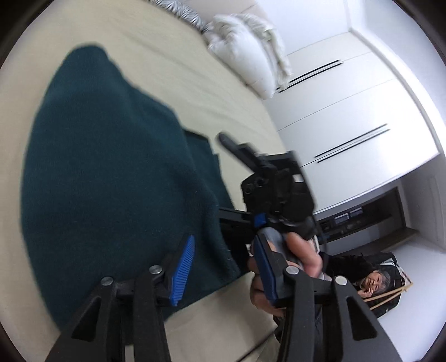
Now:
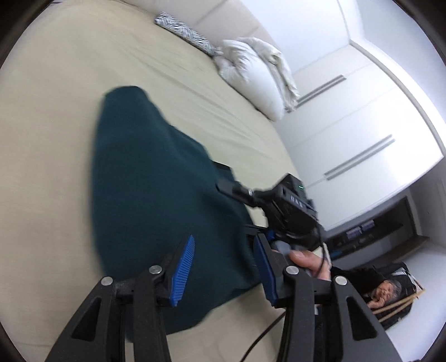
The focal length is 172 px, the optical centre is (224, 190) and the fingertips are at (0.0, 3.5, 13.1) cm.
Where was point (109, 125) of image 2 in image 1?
[57, 86]
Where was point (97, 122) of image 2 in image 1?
[50, 86]
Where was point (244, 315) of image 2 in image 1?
[223, 312]
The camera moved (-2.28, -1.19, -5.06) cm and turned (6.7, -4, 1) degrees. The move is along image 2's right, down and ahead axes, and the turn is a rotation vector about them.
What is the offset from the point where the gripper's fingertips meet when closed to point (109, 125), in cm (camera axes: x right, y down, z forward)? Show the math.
In image 1: (57, 86)
Lens distortion: too large to triangulate
Depth: about 17.7 cm
Right of the camera: about -15.1 cm
Down from the camera: about -8.5 cm
From the fingertips = (right, down, depth) - fingertips = (-15.1, -8.5, 17.7) - (0.0, 3.5, 13.1) = (-15.1, -12.0, 4.6) cm
If I closed now, would that point be between the fingertips? no
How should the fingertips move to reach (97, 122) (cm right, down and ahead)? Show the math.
In image 1: (50, 86)
Lens distortion: too large to triangulate
Depth: about 17.8 cm
Right of the camera: about -17.7 cm
Down from the camera: about -9.6 cm
From the fingertips = (right, down, depth) - fingertips = (-17.7, -9.6, 17.8) - (0.0, 3.5, 13.1) = (-17.7, -13.1, 4.7) cm
If I closed now, would that point be between the fingertips? no
